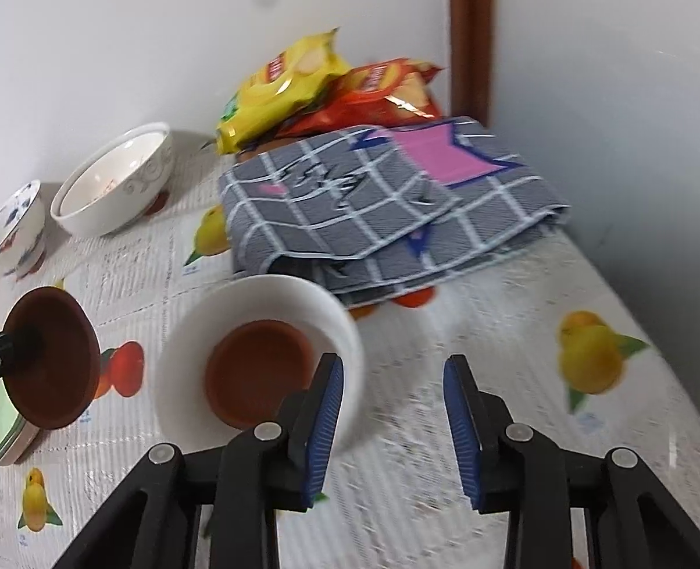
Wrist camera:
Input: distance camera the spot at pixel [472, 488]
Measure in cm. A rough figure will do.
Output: Roughly 7 cm.
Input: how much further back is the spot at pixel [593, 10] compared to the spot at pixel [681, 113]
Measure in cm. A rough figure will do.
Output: Roughly 4 cm.
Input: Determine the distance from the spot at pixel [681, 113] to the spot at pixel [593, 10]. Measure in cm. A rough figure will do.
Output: Roughly 15 cm.
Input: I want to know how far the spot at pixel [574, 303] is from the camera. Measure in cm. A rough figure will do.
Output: Roughly 23 cm.
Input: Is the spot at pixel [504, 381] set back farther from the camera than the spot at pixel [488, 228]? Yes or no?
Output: No.
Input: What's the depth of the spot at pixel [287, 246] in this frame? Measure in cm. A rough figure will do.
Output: Roughly 22 cm.
